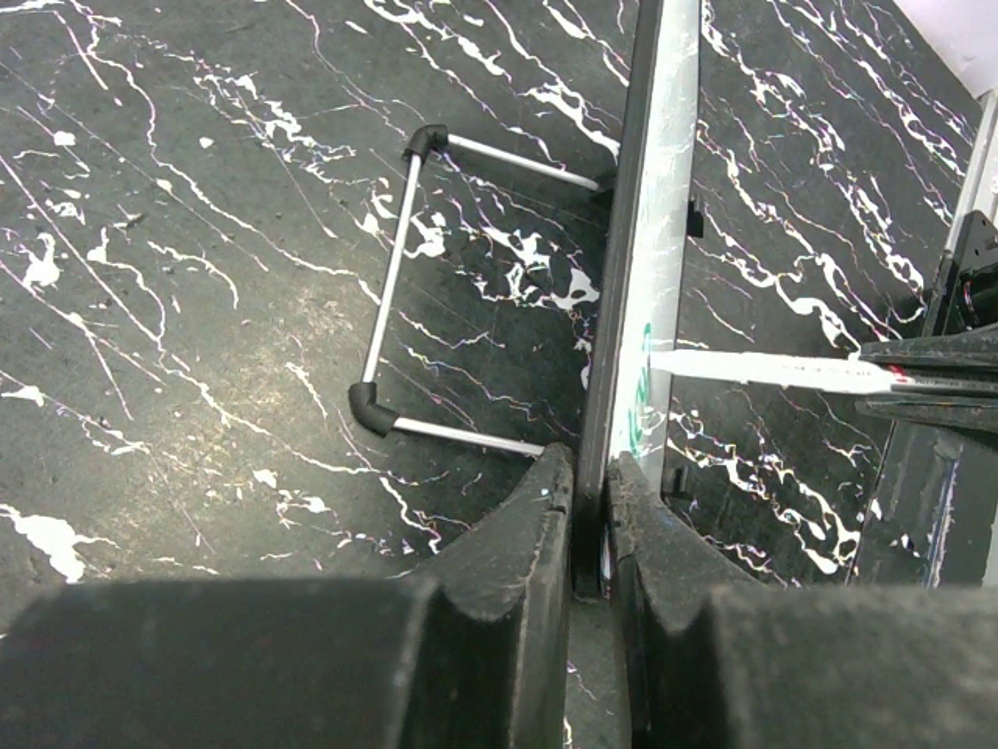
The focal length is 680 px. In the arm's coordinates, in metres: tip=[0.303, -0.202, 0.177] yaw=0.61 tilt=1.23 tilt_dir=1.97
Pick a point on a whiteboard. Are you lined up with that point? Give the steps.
Whiteboard: pixel (647, 234)
Where the gripper would land, going straight down: (392, 518)
Error right in the picture ≈ 0.008 m
Error up in the picture ≈ 0.052 m
Picture right, in the arm's axes = (cos(yaw), sin(yaw)) = (cos(0.61), sin(0.61)) = (0.820, 0.573)
Picture up, in the arm's axes = (-sin(yaw), cos(yaw)) = (-0.573, 0.820)
Move = error right · picture right + error up · picture up = 0.008 · (0.820, 0.573) + 0.052 · (-0.573, 0.820) = (-0.023, 0.047) m
New position = tip + move = (0.303, -0.202) + (-0.023, 0.047) = (0.280, -0.155) m
Length of the move = √((-0.023)² + 0.047²) = 0.052 m
Lined up (within 0.02 m)? 0.052 ≥ 0.02, so no
